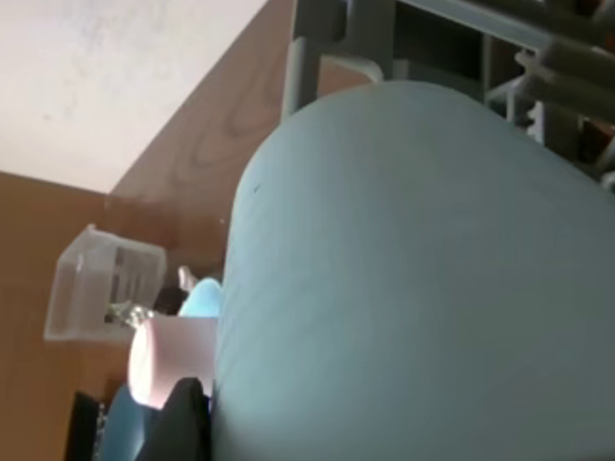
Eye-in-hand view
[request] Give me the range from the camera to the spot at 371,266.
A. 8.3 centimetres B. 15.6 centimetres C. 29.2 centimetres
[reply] A.
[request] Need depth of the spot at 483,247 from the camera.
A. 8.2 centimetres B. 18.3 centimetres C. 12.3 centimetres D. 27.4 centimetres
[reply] A.
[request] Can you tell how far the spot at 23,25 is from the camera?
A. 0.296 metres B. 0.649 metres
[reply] B.
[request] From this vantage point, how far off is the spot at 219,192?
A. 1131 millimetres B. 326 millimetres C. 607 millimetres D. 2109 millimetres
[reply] C.
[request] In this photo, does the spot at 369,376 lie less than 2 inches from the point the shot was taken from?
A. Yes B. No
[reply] B.
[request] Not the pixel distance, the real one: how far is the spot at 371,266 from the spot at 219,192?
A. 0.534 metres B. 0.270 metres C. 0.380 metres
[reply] A.
